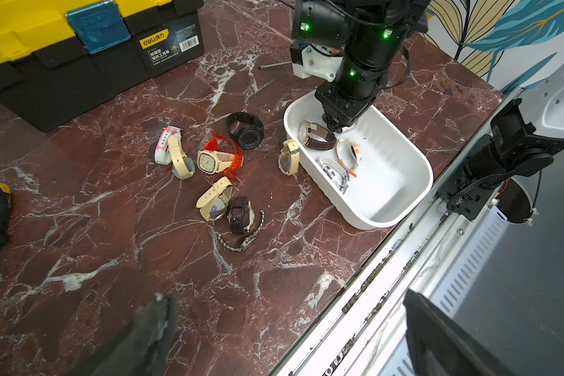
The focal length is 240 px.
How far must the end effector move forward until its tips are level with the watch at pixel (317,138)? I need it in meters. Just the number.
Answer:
0.373
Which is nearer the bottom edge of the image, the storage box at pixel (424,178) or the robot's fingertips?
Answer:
the robot's fingertips
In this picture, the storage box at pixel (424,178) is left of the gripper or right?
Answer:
right
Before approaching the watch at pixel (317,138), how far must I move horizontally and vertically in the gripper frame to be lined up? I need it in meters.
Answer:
right 0.054, then down 0.069
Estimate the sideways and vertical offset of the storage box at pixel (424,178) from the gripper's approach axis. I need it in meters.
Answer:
right 0.220, then down 0.098
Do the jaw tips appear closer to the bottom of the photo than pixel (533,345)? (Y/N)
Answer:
N
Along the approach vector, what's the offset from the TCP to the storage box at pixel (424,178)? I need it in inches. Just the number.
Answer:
10.8
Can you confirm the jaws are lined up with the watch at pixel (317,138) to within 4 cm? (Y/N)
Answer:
N
